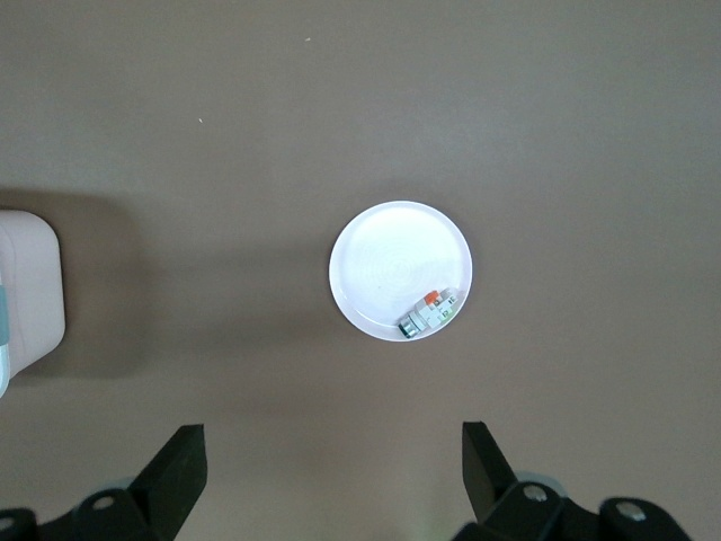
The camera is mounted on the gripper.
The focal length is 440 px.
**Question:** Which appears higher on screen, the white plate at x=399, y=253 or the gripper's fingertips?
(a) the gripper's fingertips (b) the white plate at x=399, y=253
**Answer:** b

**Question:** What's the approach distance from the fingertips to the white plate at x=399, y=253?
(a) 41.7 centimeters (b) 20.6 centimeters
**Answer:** a

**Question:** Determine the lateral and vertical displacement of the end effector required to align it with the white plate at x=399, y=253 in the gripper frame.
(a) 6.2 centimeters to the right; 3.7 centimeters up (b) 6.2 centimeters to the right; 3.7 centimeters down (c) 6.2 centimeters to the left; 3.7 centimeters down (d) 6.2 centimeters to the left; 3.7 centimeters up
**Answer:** a

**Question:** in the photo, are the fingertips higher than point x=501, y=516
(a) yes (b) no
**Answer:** a

